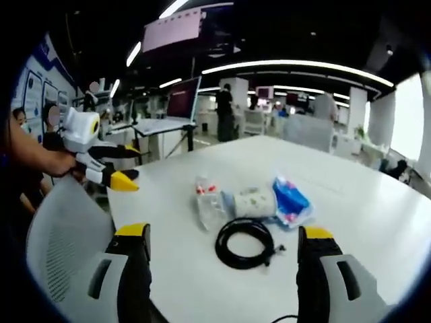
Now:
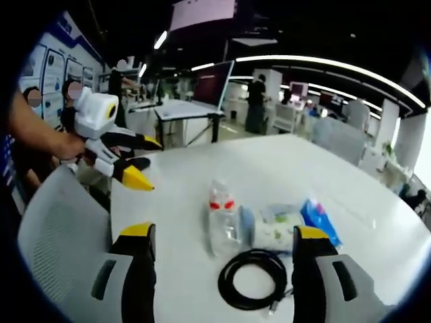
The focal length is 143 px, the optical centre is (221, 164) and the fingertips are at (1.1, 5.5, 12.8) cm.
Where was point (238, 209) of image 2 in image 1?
[220, 193]
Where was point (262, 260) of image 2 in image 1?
[248, 228]
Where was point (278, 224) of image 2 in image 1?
[252, 194]
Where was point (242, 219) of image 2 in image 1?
[224, 200]
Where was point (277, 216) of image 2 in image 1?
[251, 190]
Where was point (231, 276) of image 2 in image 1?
[225, 242]
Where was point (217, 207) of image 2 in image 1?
[202, 191]
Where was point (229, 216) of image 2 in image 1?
[213, 197]
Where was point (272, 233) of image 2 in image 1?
[248, 201]
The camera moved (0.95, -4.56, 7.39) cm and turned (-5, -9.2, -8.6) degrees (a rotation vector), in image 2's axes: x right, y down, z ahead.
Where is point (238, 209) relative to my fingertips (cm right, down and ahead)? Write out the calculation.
Same point in image 1: (220, 193)
Lens distortion: small
With the camera's turn undone = (220, 193) rotated by (5, 9.2, 8.6) degrees = (240, 182)
Parallax in y = 182 − 209 = -27 px
Pixels from centre = 182 − 164 = 18 px
Depth = (focal length × move down − pixels from centre × move ahead) / parallax = (143 × (-4.56) − 18 × 7.39) / (-27) = (-652.08 − 133.02) / (-27) = -785.1 / (-27) = 29.1 cm
Right of the camera ≈ 3.6 cm
Down from the camera ≈ 9.6 cm
From the fingertips = (right, down, depth) − fingertips = (3.6, 9.6, 29.1) − (1.1, 5.5, 12.8) = (2.5, 4.1, 16.3) cm
If I closed now, would that point be between the fingertips? no
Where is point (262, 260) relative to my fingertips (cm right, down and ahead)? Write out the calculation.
Same point in image 1: (248, 228)
Lens distortion: too large to triangulate
Depth ≈ 19.1 cm
Right of the camera ≈ 6.7 cm
Down from the camera ≈ 15.9 cm
From the fingertips = (right, down, depth) − fingertips = (6.7, 15.9, 19.1) − (1.1, 5.5, 12.8) = (5.6, 10.4, 6.3) cm
If I closed now, would that point be between the fingertips? no
